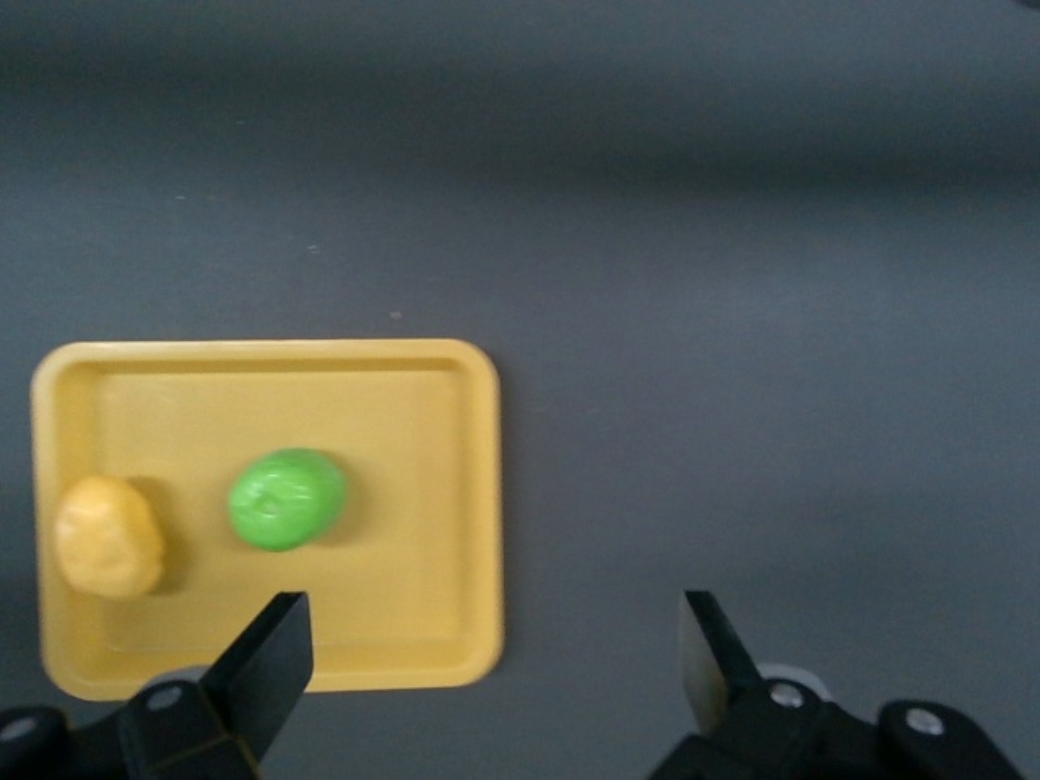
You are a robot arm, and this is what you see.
The estimated depth of the tray from the camera is 49 cm.
The estimated depth of the potato from the camera is 43 cm.
The estimated depth of the apple from the camera is 43 cm.
The real width of the apple is roughly 8 cm.
The estimated distance from the tray at x=408, y=424 to the potato at x=108, y=535 is 22 cm.
